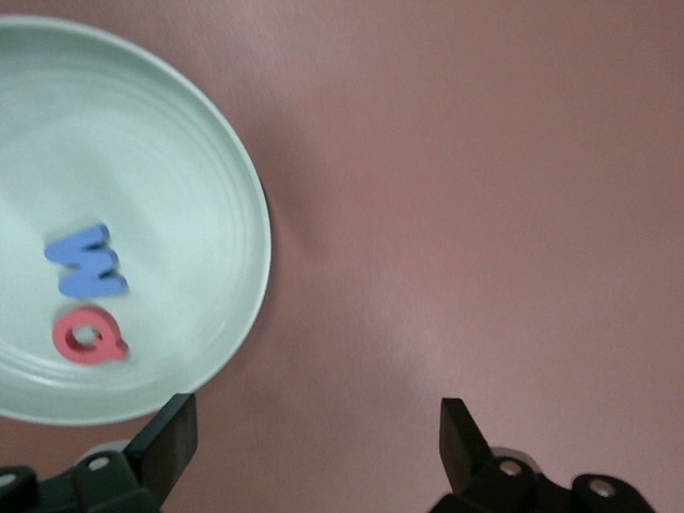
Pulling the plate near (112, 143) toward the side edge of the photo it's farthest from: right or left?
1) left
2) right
2
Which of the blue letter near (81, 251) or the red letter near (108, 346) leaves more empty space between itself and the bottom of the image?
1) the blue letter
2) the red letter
1
